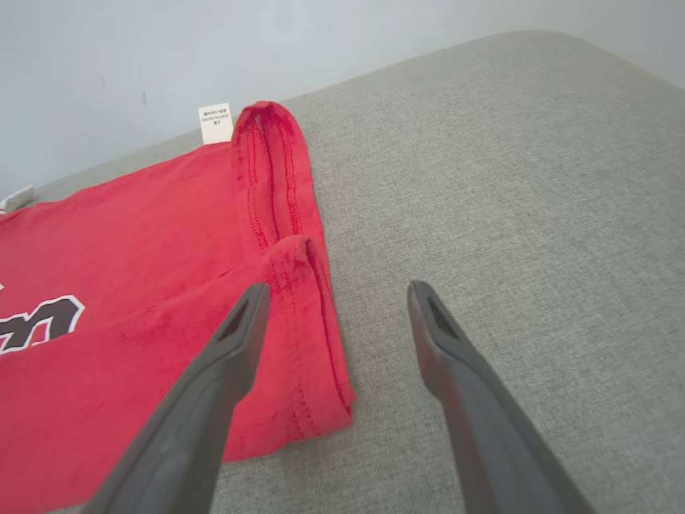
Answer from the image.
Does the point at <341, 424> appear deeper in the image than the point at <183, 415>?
yes

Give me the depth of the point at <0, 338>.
That's 197 mm.

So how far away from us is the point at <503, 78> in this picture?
Looks like 285 mm.

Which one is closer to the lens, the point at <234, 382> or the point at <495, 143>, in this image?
Closer: the point at <234, 382>

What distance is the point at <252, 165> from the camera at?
It's 246 mm away.

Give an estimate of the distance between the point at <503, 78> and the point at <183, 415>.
It's about 322 mm.

